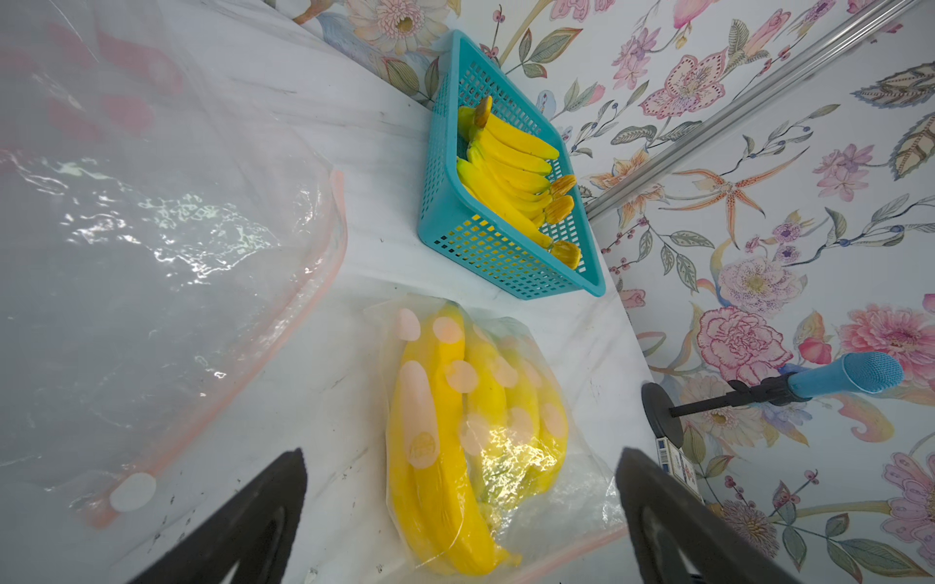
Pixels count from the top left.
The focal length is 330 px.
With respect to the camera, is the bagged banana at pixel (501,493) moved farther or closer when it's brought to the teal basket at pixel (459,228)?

farther

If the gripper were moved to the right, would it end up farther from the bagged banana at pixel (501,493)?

no

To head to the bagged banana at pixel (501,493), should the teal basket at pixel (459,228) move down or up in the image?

down

